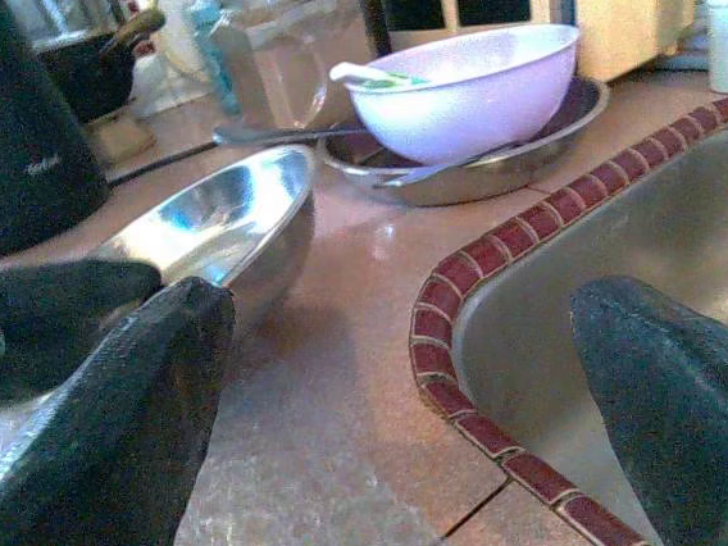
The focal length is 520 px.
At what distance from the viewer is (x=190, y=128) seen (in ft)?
2.15

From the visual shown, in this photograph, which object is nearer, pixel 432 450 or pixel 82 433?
pixel 82 433

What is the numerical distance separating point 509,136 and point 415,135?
5.3 cm

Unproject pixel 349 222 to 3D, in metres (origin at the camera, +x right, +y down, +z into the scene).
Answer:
(-0.009, -0.030, 0.307)

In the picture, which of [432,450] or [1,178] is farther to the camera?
[1,178]

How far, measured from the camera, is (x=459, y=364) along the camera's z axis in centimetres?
20.2

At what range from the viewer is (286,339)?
0.23 metres

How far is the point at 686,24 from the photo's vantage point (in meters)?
0.40

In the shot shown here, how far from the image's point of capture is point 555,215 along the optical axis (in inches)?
10.61

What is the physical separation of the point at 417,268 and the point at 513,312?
5.4cm

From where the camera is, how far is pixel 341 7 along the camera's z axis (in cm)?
41.4

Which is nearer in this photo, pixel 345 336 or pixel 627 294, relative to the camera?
pixel 627 294

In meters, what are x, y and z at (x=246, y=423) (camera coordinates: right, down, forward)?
(-0.043, 0.054, 0.187)

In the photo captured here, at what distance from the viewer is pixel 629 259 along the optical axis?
309mm

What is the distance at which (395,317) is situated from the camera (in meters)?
0.22

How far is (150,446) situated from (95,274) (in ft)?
0.52

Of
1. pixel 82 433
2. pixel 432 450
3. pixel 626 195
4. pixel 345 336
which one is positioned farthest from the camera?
pixel 626 195

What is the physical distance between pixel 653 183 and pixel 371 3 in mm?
297

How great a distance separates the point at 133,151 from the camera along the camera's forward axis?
60.3 cm

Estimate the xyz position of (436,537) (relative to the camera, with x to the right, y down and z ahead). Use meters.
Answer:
(0.019, 0.069, 0.135)

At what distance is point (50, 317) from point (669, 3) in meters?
0.43

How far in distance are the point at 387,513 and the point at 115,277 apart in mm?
138

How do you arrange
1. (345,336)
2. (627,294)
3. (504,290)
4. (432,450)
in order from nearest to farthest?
1. (627,294)
2. (432,450)
3. (345,336)
4. (504,290)
